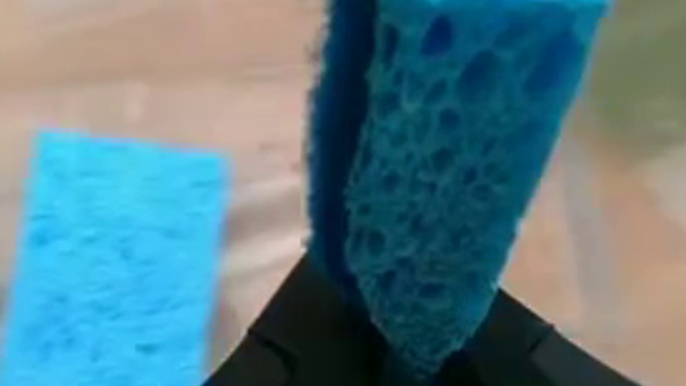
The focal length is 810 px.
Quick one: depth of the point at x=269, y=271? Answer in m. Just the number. 0.276
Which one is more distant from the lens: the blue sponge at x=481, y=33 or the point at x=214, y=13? point at x=214, y=13
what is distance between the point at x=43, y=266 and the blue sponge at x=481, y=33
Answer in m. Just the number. 0.211
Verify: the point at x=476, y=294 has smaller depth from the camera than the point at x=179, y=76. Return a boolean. true
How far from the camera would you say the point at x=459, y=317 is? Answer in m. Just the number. 0.072
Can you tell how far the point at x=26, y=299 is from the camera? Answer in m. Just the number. 0.234
